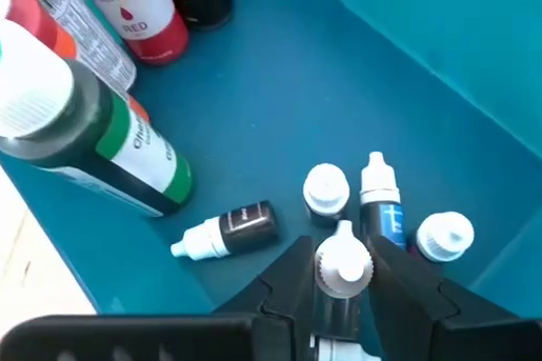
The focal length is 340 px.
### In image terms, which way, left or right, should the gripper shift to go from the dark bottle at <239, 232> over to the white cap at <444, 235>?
Right

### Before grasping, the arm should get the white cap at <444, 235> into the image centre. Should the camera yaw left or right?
Right

